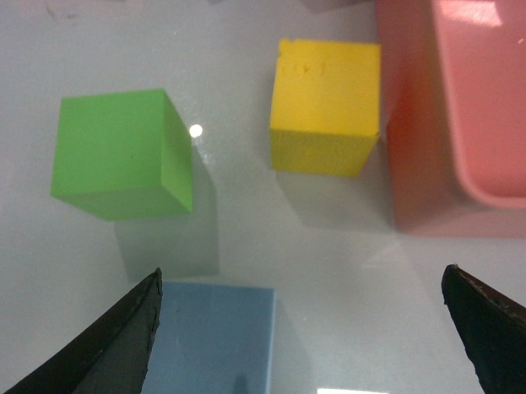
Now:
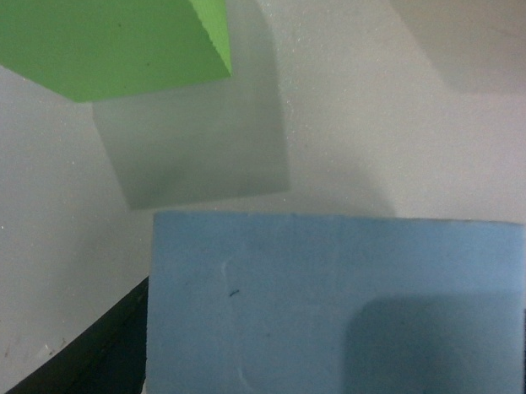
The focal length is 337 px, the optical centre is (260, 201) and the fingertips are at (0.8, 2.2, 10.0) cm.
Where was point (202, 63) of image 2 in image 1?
[175, 209]
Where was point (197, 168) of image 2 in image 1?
[169, 259]
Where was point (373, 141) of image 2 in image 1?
[263, 249]
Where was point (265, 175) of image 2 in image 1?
[206, 265]
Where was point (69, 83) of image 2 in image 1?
[102, 211]
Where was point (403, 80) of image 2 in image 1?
[281, 220]
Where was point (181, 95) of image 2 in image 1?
[163, 219]
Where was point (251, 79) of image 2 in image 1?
[202, 214]
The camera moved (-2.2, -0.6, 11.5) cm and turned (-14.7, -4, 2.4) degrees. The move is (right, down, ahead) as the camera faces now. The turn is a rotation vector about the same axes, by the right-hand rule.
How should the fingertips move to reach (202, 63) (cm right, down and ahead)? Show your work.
Match in image 1: (175, 209)
Lens distortion: small
With the camera's turn undone = (175, 209) rotated by (14.7, 4, -2.4) degrees = (196, 125)
Disparity in y = 125 - 63 = 62 px
Pixels from centre = 125 - 201 = -76 px
Depth = (focal length * move down - pixels from centre * move ahead) / disparity = (337 * (-0.6) - (-76) * 11.5) / 62 = (-202.2 - (-874)) / 62 = 671.8 / 62 = 10.8 cm
Right of the camera = (x - centre x) * depth / focal length = (202 - 260) * 10.8 / 337 = -1.9 cm
Down from the camera = (y - centre y) * depth / focal length = (63 - 201) * 10.8 / 337 = -4.4 cm
Offset = (right, down, depth) - fingertips = (-1.9, -4.4, 10.8) - (0.8, 2.2, 10.0) = (-2.7, -6.6, 0.8) cm
Between the fingers? no
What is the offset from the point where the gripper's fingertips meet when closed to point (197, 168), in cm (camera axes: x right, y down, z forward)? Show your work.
Match in image 1: (169, 259)
Lens distortion: small
With the camera's turn undone = (169, 259) rotated by (14.7, 4, -2.4) degrees = (195, 175)
Disparity in y = 175 - 168 = 7 px, too small to triangulate
Depth ~ 12.9 cm
Right of the camera = (x - centre x) * depth / focal length = (197 - 260) * 12.9 / 337 = -2.4 cm
Down from the camera = (y - centre y) * depth / focal length = (168 - 201) * 12.9 / 337 = -1.3 cm
Offset = (right, down, depth) - fingertips = (-2.4, -1.3, 12.9) - (0.8, 2.2, 10.0) = (-3.2, -3.5, 2.9) cm
Between the fingers? no
